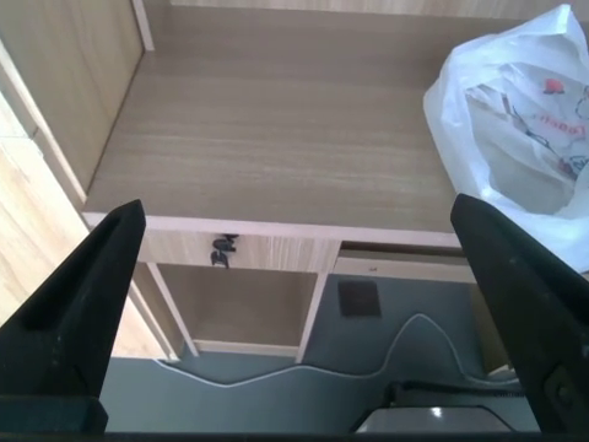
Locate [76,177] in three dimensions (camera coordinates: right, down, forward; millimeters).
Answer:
(-252, -50, 453)

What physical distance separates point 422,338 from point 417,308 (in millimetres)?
86

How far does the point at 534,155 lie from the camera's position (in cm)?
56.0

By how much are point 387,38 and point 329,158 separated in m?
0.31

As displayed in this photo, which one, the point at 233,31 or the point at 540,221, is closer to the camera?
the point at 540,221

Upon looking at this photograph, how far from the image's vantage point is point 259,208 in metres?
0.48

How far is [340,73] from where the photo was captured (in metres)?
0.65

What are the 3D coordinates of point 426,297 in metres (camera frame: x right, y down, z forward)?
(0.378, 0.224, 1.208)

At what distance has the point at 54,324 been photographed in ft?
0.27

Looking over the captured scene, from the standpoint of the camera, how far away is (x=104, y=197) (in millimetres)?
475

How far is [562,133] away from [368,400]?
750 millimetres

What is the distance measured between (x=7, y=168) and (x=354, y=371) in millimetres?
920

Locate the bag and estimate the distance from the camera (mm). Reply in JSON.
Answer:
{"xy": [535, 135], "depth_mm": 590}

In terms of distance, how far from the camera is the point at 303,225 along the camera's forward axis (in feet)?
1.55

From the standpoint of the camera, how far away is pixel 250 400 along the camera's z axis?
101.0 cm

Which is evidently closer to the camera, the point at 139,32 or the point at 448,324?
the point at 139,32

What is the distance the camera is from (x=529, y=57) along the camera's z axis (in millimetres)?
565

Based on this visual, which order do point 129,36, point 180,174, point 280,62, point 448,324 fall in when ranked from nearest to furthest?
point 180,174 → point 129,36 → point 280,62 → point 448,324
